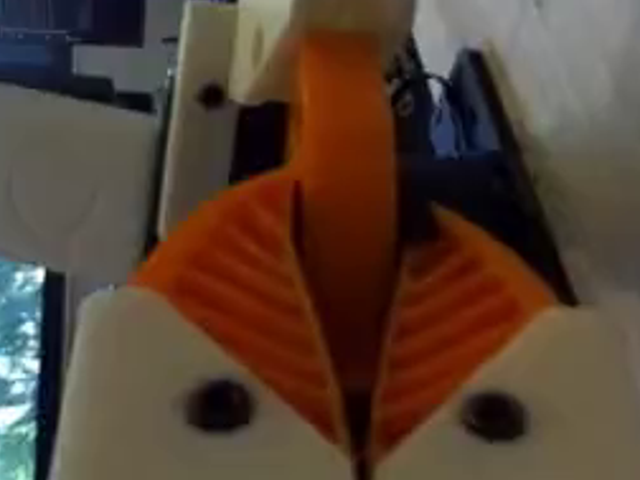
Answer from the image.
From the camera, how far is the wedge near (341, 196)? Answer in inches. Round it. roughly 7 in
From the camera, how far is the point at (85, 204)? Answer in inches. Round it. roughly 12 in
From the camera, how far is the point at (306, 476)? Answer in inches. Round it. roughly 5 in
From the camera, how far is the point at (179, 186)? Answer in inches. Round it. roughly 11 in
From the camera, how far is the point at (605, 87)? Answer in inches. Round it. roughly 16 in
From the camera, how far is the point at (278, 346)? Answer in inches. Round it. roughly 6 in
